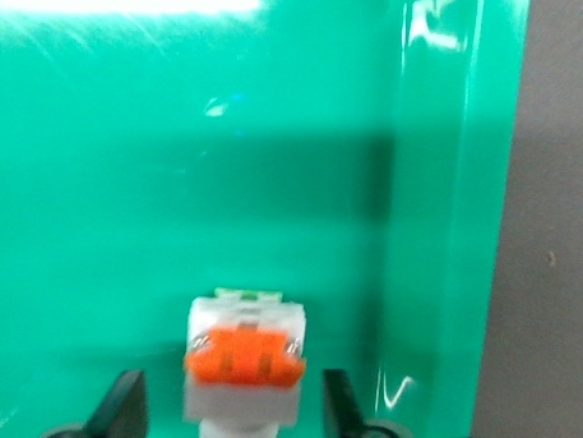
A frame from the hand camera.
Question: Depth check: is the point at 204,87 in front of the point at 176,351 from the camera's point of view? Answer in JSON.
Answer: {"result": true}

Question: camera to the point at 88,427 longer than camera to the orange block at 244,378? Answer in JSON.
Answer: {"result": false}

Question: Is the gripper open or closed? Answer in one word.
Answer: Open

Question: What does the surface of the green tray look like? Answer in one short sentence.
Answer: It is smooth and glossy, with bright reflections.

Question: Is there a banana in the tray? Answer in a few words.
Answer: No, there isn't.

